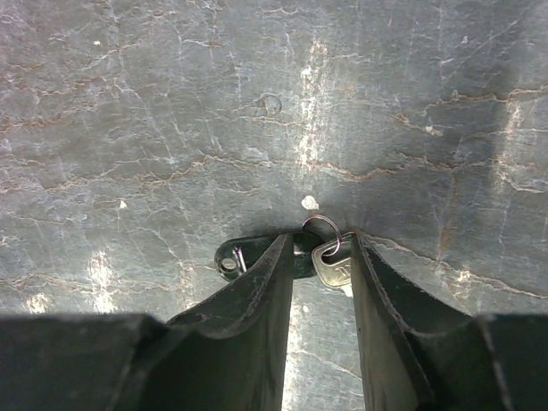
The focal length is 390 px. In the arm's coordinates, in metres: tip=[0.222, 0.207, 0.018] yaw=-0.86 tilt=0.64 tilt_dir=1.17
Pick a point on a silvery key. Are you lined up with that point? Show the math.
Silvery key: at (334, 266)
Where the gripper would land if lowered straight down: (327, 237)
Offset right in the image ≈ 0.004 m
Offset up in the image ≈ -0.012 m
Image right, in the arm's axes = (cos(yaw), sin(yaw)) = (cos(-0.86), sin(-0.86)) = (0.652, -0.758)
Image up, in the arm's axes = (-sin(yaw), cos(yaw)) = (0.758, 0.652)
Move = offset right × image right + offset up × image up = 0.004 × (0.652, -0.758) + (-0.012) × (0.758, 0.652) = (-0.006, -0.011) m
New position = tip + move = (0.222, 0.207) + (-0.006, -0.011) = (0.216, 0.196) m
Distance to move = √((-0.006)² + (-0.011)²) = 0.013 m
Lined up (within 0.02 m)? 0.013 < 0.02, so yes
